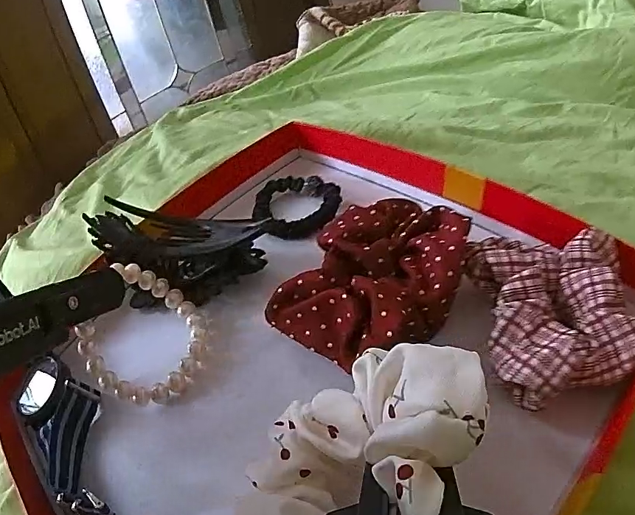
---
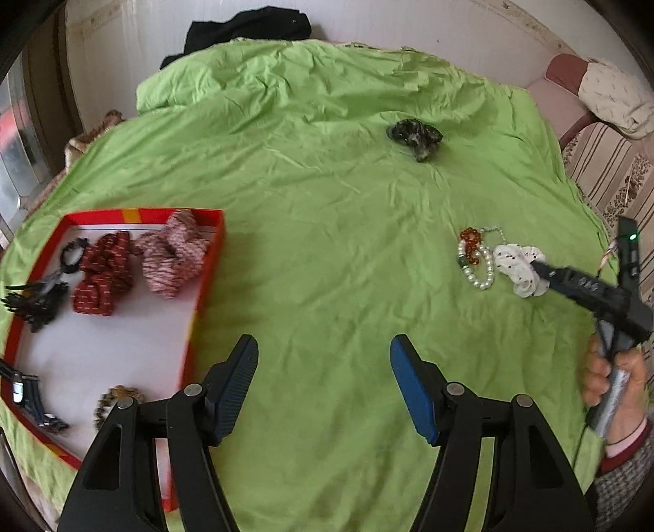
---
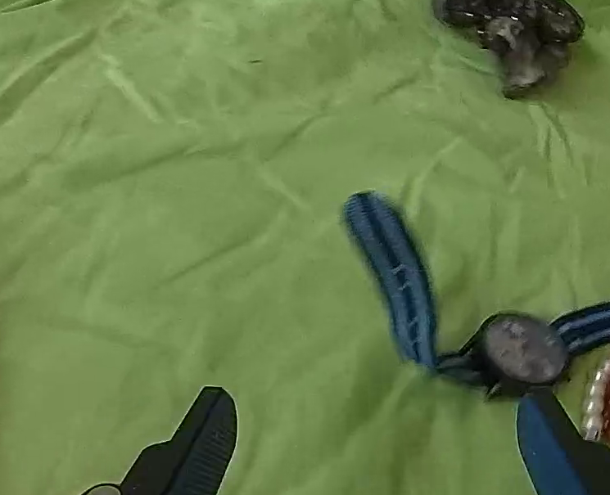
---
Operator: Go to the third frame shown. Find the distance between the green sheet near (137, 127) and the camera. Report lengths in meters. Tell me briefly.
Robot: Maybe 0.24 metres.
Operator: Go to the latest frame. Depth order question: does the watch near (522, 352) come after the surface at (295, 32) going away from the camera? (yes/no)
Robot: No.
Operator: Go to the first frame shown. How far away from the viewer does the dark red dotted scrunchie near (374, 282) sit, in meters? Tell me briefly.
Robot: About 0.17 metres from the camera.
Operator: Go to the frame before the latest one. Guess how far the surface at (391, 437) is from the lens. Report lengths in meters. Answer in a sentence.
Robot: The depth is 0.15 metres.
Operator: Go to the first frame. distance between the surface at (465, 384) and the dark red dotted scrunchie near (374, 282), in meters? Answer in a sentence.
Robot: My estimate is 0.08 metres.
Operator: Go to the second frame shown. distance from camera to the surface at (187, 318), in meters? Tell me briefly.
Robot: About 0.18 metres.
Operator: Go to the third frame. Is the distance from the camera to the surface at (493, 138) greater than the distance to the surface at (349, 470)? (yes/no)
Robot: Yes.
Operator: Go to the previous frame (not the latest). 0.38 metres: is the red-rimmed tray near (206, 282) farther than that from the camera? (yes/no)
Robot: No.
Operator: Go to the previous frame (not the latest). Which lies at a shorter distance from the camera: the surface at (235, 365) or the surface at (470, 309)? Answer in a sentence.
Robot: The surface at (235, 365) is the nearer one.
